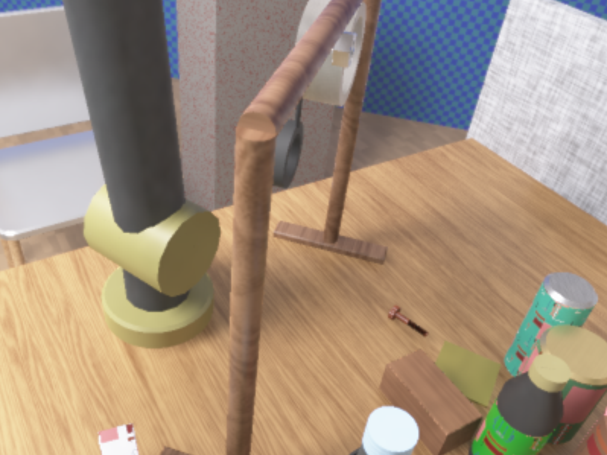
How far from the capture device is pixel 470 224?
91.0 cm

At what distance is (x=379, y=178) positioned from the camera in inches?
38.76

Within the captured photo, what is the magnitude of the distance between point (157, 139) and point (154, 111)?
0.028 m

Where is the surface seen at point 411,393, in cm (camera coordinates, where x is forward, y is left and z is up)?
(59.7, -10.9, -16.8)

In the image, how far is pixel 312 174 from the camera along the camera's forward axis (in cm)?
226.2

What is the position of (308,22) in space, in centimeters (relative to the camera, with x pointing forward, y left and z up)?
(55.0, -0.4, 19.0)

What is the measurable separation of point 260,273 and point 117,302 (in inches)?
14.30

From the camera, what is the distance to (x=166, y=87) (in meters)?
0.502

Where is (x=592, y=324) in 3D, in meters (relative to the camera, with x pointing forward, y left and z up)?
(0.766, -0.368, -0.125)

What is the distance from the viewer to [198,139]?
2035 mm

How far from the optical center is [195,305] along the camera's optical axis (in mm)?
671

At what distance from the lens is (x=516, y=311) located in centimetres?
77.1

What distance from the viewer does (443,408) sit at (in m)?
0.586

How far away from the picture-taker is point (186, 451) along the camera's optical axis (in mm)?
565

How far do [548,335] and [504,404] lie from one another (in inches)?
4.08
